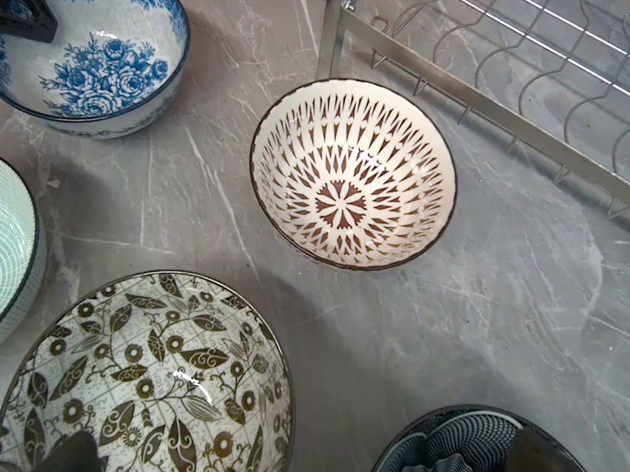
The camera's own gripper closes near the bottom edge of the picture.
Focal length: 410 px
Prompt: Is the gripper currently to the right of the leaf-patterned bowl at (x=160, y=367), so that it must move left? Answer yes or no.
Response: yes

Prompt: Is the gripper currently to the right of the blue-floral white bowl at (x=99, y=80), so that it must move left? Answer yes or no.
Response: yes

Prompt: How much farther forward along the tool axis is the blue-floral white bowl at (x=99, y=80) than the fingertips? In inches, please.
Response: 9.6 inches

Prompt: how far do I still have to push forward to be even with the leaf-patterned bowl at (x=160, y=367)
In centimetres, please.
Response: 10.1 centimetres

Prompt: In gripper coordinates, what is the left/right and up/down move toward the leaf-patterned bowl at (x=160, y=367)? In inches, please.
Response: 3.1 inches left; 3.0 inches down

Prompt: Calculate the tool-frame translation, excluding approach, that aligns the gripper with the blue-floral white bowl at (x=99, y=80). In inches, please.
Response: 5.9 inches left; 1.6 inches up

